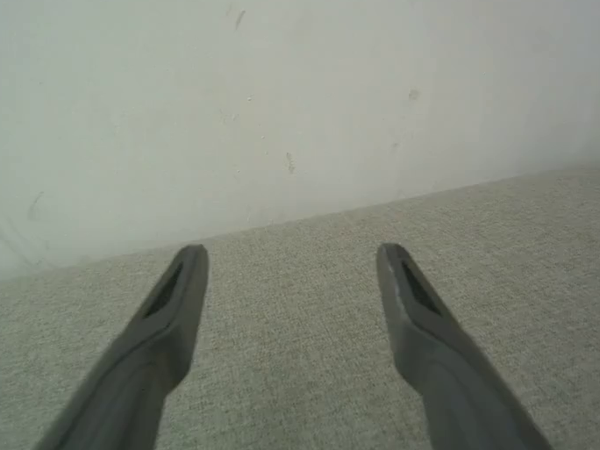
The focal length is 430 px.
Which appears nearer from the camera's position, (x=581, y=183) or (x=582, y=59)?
(x=581, y=183)

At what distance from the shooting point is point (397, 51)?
38.7 centimetres

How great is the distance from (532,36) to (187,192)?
14.69 inches

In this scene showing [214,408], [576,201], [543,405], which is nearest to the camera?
[543,405]

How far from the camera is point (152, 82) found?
1.143 feet

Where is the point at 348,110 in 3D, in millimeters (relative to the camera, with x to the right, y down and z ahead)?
(46, -109, 405)

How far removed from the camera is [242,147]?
39.8 cm

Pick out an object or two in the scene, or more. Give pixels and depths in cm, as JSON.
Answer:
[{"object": "wall", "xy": [187, 65], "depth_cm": 34.8}]

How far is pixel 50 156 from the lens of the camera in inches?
14.18

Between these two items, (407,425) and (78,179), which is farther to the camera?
(78,179)

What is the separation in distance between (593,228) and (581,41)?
304mm

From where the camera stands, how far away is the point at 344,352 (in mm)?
184

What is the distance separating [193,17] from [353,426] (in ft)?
1.016

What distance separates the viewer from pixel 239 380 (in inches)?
7.05

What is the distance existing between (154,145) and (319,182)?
161 millimetres

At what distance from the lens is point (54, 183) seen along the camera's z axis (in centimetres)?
37.3

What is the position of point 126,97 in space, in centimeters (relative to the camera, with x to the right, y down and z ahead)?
(-14.2, -10.4, 35.0)

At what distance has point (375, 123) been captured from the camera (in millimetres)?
419
